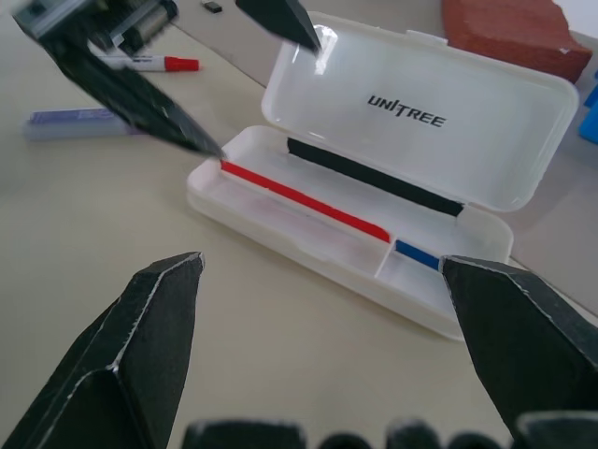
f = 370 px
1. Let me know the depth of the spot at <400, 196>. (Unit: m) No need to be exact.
About 0.25 meters.
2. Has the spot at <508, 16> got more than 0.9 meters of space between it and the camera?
Nope.
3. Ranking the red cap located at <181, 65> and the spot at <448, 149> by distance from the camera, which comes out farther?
I'd go with the red cap located at <181, 65>.
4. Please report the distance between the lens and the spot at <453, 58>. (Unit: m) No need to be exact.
The depth is 0.23 meters.
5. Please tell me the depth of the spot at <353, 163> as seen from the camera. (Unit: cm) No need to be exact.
The depth is 26 centimeters.
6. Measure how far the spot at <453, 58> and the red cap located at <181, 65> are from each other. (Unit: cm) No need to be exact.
roughly 25 centimeters
